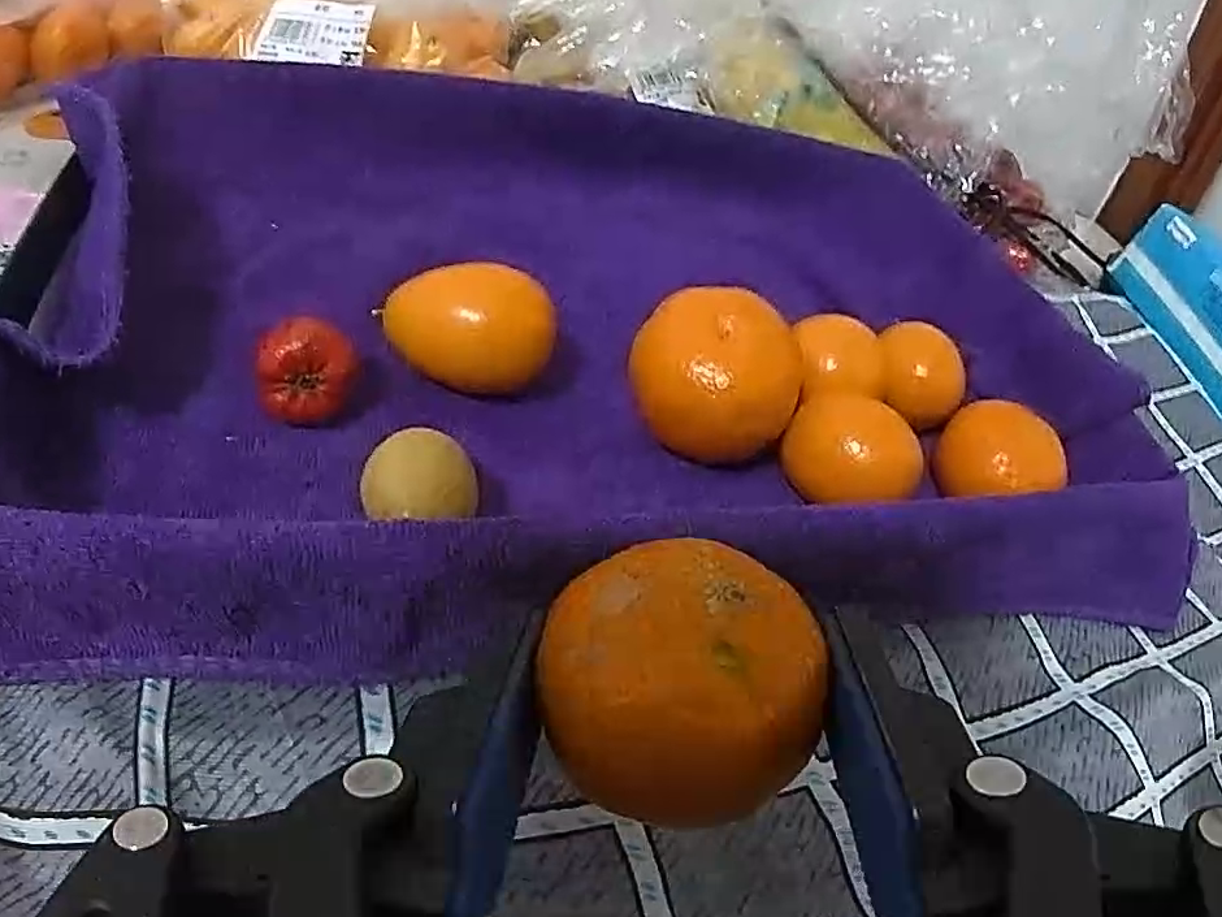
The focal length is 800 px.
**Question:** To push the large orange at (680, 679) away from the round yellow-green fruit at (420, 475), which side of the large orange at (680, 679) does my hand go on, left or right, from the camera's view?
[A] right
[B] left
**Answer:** B

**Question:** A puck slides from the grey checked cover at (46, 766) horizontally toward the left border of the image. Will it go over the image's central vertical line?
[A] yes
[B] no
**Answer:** B

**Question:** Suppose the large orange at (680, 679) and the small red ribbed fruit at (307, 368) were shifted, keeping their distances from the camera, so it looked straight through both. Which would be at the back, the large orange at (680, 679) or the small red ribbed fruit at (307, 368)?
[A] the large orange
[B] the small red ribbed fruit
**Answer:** B

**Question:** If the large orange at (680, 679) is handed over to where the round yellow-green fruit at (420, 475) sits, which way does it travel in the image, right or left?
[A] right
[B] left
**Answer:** B

